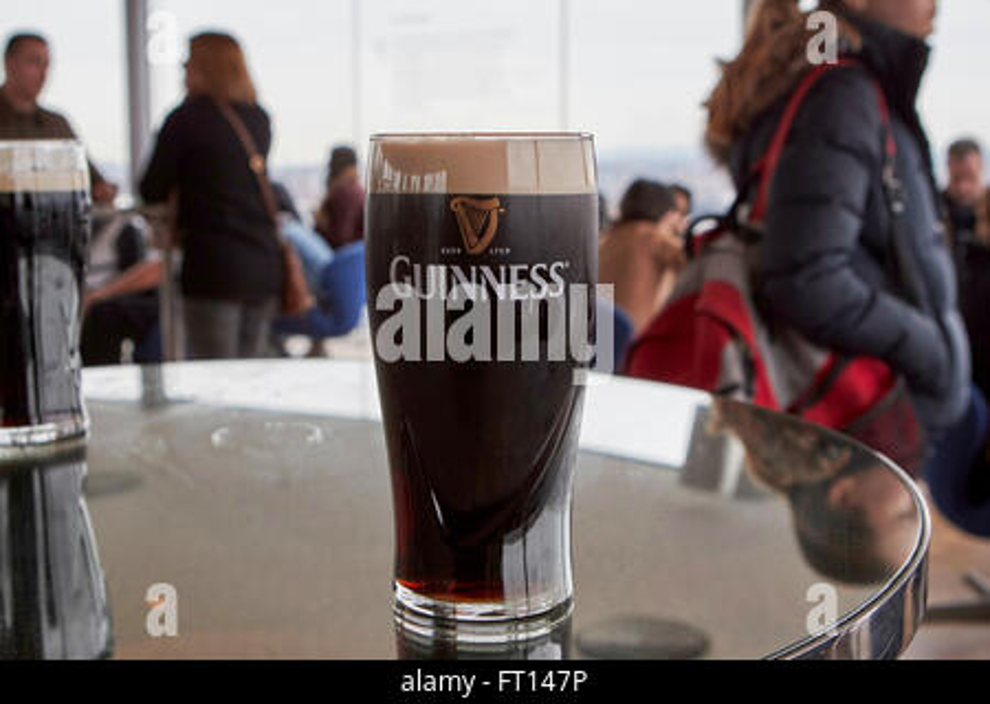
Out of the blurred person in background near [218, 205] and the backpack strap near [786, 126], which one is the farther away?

blurred person in background

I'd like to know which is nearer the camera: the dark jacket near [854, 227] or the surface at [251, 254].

dark jacket near [854, 227]

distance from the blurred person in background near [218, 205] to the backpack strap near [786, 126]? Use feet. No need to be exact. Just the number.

8

